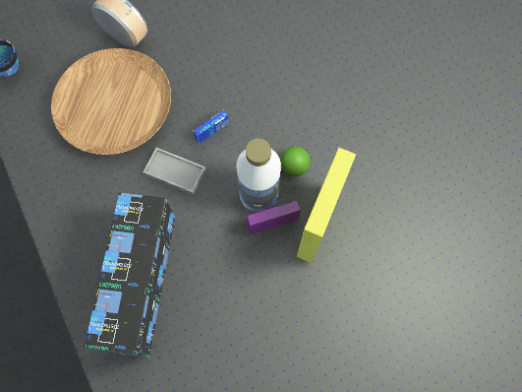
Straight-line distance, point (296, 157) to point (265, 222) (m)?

0.102m

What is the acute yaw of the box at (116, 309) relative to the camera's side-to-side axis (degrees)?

83 deg

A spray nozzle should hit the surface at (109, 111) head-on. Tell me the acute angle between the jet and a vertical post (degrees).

0 deg

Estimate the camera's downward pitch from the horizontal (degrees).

72 deg

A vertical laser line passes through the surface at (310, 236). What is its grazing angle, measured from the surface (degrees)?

1 deg

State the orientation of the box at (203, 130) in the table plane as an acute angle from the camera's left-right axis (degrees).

38 deg

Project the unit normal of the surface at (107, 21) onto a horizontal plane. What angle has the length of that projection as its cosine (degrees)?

0 deg

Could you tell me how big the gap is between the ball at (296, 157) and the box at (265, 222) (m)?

0.045m

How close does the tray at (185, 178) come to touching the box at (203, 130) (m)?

0.033m

